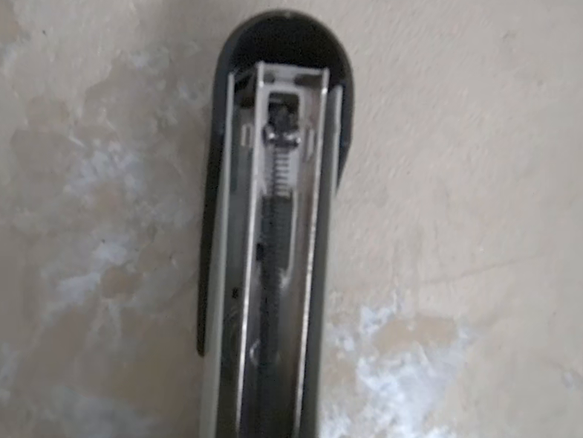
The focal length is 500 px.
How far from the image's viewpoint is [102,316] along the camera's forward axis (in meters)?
0.112

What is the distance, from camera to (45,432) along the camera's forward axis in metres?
0.107

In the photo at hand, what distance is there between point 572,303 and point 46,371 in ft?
0.441

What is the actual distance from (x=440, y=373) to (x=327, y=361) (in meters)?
0.030

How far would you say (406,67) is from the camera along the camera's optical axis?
134 mm

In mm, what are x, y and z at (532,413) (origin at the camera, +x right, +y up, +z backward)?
(62, -48, -135)

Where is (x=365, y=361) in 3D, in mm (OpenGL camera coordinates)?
(17, -34, -126)

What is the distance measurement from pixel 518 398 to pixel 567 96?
0.244ft

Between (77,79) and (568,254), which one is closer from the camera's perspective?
(77,79)

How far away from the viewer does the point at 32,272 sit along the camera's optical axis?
0.357 ft

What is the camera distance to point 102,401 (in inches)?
4.34

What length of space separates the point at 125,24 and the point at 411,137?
74 millimetres

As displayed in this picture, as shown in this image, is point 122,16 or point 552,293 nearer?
point 122,16

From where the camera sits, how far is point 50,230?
0.111 metres

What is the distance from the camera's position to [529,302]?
0.137 metres

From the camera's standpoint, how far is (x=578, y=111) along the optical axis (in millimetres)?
144

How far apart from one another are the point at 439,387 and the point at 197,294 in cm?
6.6

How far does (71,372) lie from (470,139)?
0.370ft

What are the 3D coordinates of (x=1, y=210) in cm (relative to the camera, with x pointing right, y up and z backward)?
(-6.8, 0.2, -10.8)

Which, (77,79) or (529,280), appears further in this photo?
(529,280)

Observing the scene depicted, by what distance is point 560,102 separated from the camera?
14.3 centimetres
